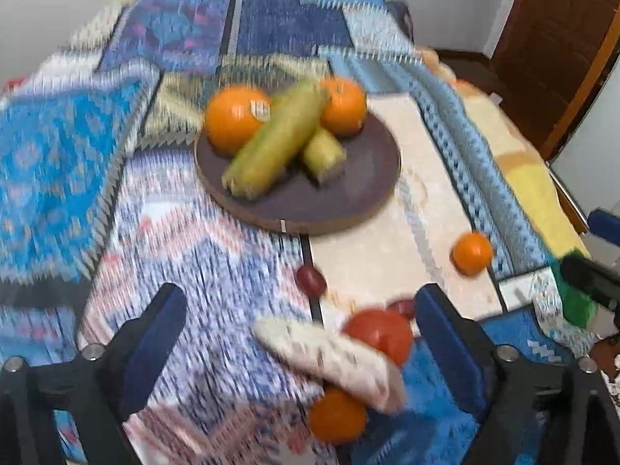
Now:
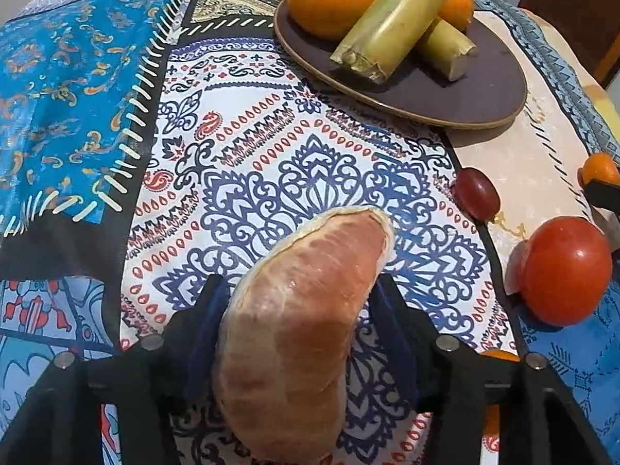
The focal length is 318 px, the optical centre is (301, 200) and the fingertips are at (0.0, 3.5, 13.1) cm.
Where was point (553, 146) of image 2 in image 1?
[424, 230]
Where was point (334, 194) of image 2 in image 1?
[212, 278]
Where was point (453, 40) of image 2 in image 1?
[323, 153]
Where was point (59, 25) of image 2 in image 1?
[51, 130]
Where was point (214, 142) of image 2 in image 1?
[146, 240]
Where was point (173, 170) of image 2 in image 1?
[123, 255]
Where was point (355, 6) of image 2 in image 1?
[244, 135]
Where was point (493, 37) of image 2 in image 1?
[383, 133]
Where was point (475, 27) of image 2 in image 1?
[370, 124]
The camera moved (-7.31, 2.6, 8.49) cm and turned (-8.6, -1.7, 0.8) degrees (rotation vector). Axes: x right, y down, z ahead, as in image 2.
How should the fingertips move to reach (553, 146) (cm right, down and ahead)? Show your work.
Match in image 1: (424, 230)
Lens distortion: too large to triangulate
Depth ~ 18.2 cm
Right of the camera ~ 19.1 cm
Down from the camera ~ -4.1 cm
From the fingertips = (right, down, depth) - fingertips = (19.1, -4.1, 18.2) - (0.0, 3.5, 13.1) = (19.1, -7.6, 5.1) cm
Would the fingertips close on that exact spot? no
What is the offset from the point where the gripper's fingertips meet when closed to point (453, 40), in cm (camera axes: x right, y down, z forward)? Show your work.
Match in image 1: (323, 153)
Lens distortion: too large to triangulate
Depth ~ 16.9 cm
Right of the camera ~ 9.8 cm
Down from the camera ~ -10.4 cm
From the fingertips = (right, down, depth) - fingertips = (9.8, -10.4, 16.9) - (0.0, 3.5, 13.1) = (9.8, -13.9, 3.8) cm
Would the fingertips close on that exact spot? no
